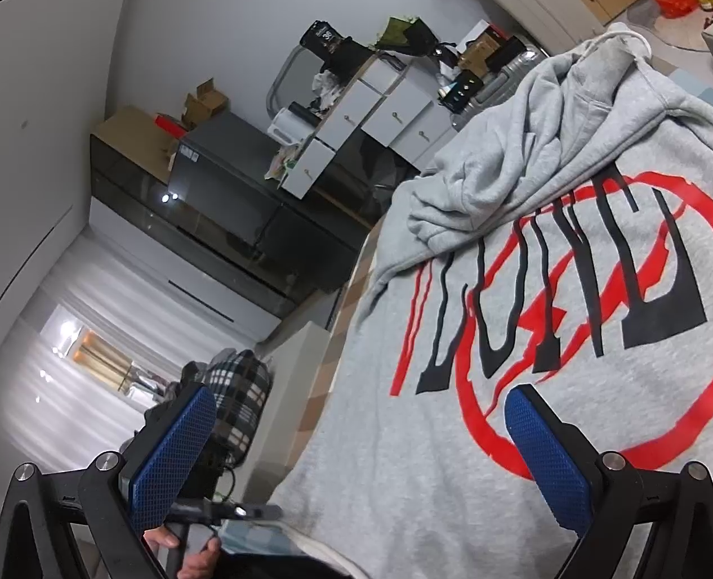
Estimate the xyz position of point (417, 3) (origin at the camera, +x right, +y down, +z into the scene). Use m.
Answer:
(0.287, -1.364, 1.221)

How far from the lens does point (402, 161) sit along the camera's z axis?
1631 mm

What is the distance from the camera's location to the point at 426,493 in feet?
0.753

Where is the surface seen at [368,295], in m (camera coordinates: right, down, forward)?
(0.017, 0.009, 0.505)

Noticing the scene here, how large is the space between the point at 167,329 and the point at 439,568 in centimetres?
329.7

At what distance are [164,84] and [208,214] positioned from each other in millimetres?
1031

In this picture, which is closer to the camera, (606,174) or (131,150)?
(606,174)

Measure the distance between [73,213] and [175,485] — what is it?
348.8 centimetres

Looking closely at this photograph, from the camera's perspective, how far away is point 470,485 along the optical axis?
0.202 metres

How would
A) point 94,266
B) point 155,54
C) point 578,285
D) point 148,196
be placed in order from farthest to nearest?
point 94,266
point 148,196
point 155,54
point 578,285

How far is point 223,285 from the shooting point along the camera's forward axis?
2.771 meters

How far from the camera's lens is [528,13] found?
2.654 feet

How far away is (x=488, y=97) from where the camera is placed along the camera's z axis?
37.98 inches

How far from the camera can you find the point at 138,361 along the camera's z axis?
2.765 m

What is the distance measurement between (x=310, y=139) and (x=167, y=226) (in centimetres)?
153.6

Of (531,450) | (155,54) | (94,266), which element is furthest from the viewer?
(94,266)

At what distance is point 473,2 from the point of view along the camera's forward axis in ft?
3.735

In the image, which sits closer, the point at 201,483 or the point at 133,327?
the point at 201,483

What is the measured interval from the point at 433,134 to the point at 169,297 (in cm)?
279.0

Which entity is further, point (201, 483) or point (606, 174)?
point (201, 483)

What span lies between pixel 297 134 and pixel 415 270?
1340 millimetres

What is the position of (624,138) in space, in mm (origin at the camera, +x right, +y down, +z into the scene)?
(219, -122, 202)

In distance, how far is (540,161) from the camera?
0.277 metres
